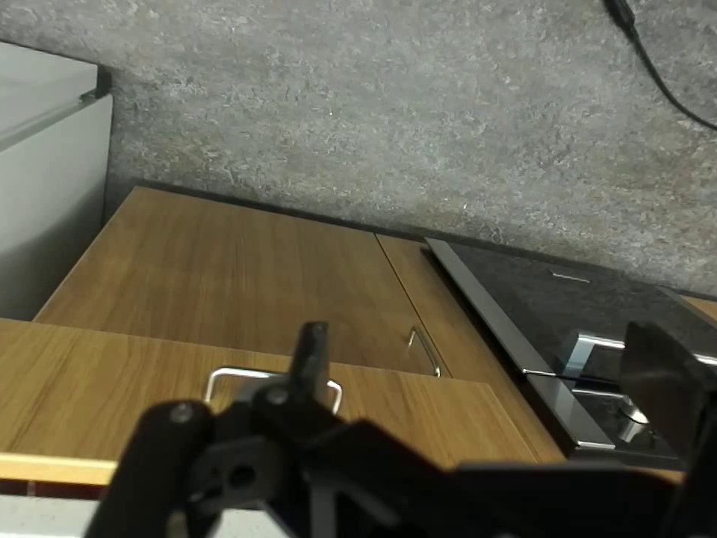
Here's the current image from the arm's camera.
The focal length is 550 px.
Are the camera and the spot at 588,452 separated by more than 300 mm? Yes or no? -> Yes
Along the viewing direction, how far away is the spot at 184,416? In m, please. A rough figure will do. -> 0.11 m
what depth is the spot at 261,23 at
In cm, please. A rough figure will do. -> 102 cm
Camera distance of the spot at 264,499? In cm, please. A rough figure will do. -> 12 cm
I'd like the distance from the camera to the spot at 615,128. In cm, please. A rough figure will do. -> 118 cm
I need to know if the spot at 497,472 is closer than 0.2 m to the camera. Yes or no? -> Yes
